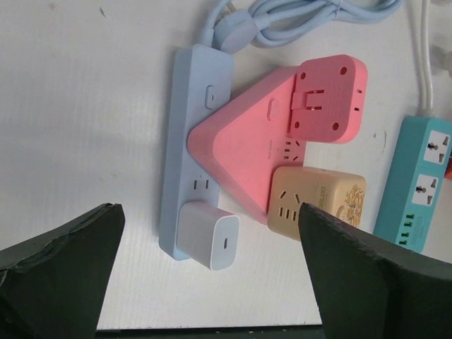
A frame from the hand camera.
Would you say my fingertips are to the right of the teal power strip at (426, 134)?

No.

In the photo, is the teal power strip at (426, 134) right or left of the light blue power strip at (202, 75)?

Right.

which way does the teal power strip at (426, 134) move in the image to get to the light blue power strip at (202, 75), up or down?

Up.

